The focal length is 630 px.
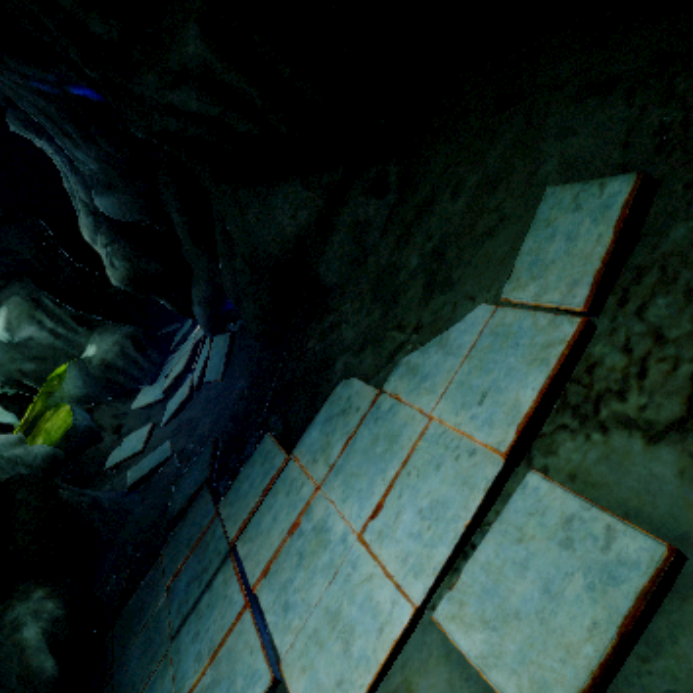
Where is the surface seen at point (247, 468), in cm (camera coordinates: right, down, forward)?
(-85, 106, 570)

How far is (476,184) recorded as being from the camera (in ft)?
15.4

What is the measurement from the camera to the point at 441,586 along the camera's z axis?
2971mm

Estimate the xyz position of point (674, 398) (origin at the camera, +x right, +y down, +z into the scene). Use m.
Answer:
(1.38, 0.21, 2.56)

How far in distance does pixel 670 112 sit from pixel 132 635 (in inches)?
235

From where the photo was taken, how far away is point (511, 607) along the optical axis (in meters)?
2.52

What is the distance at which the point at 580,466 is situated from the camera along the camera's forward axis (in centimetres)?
274

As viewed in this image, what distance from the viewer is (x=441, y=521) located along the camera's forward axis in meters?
3.16

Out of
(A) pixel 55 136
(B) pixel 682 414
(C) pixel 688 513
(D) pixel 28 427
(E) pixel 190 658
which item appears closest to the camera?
(C) pixel 688 513

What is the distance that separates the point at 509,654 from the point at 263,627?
2.15 m

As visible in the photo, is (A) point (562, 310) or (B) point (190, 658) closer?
(A) point (562, 310)

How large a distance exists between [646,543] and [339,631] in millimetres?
1724

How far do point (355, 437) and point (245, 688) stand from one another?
1.60 m

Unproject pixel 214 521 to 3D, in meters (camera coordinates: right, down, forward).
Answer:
(-1.15, 1.54, 5.82)

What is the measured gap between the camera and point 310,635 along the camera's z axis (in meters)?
3.54

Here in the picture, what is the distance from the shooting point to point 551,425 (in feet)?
9.83

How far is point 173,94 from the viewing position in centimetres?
632

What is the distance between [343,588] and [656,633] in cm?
177

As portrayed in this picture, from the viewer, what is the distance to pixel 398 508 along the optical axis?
139 inches

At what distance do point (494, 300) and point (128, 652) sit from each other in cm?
445

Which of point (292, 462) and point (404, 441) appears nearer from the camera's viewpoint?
point (404, 441)

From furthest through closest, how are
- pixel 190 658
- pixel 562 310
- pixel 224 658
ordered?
pixel 190 658 > pixel 224 658 > pixel 562 310

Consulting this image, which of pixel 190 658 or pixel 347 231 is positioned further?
pixel 347 231
